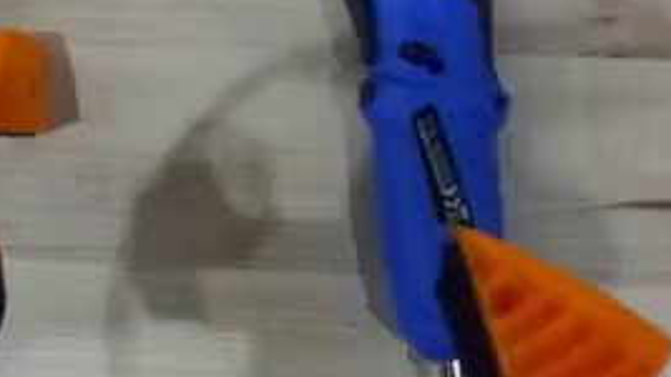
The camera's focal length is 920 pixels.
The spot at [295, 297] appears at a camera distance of 0.385 m.
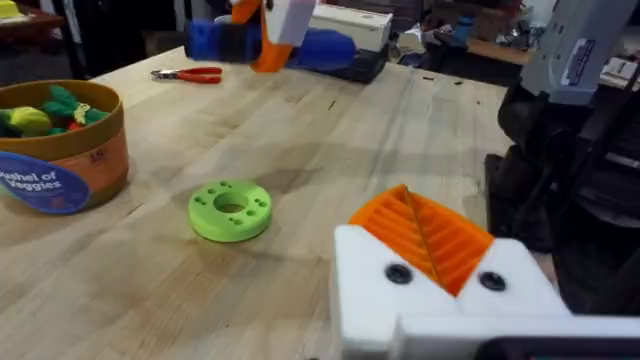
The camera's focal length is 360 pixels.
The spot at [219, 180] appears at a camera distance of 0.460 m.
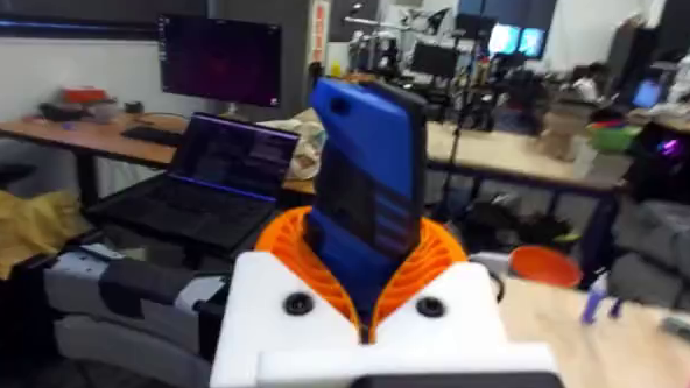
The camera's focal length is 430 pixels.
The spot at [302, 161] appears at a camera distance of 1.388 m.
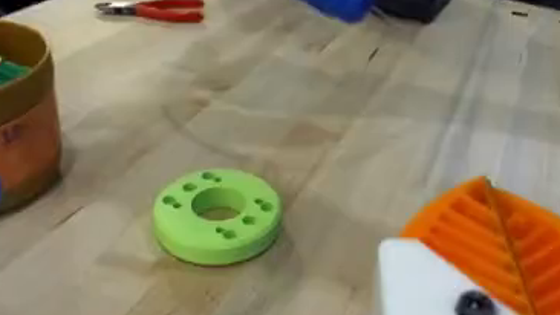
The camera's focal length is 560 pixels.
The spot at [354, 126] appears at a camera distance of 0.539 m.
